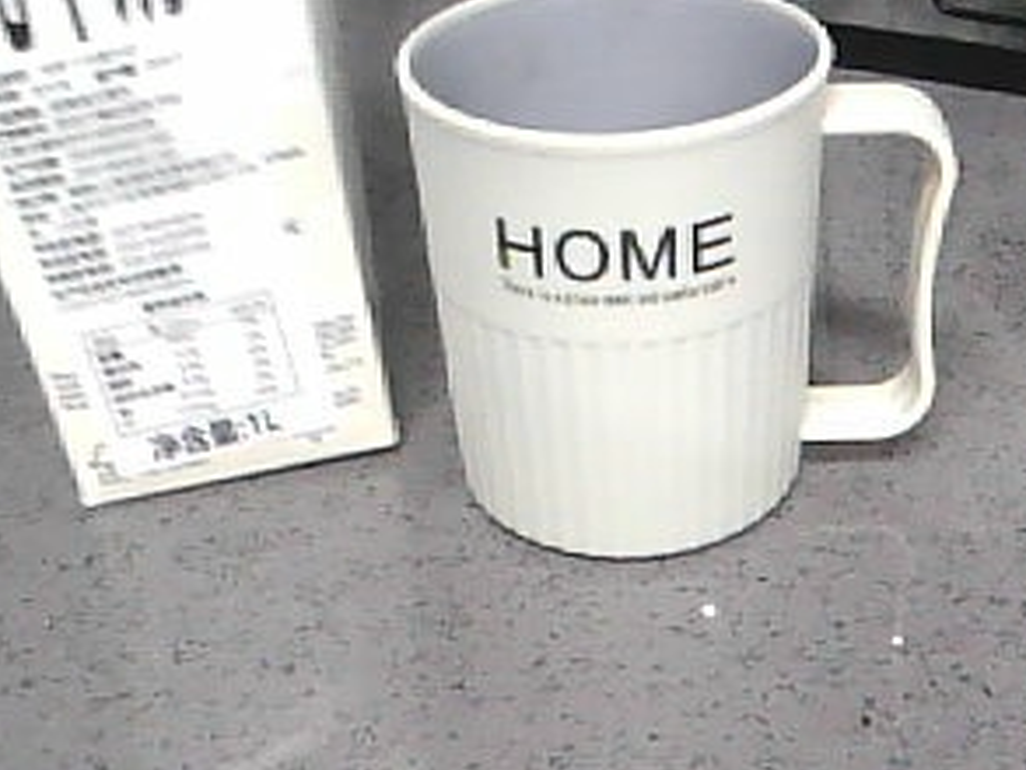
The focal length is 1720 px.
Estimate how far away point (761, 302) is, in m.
0.339
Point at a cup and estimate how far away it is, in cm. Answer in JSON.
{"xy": [628, 400], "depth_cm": 34.0}
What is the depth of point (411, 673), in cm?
34.1
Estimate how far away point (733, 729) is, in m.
0.327
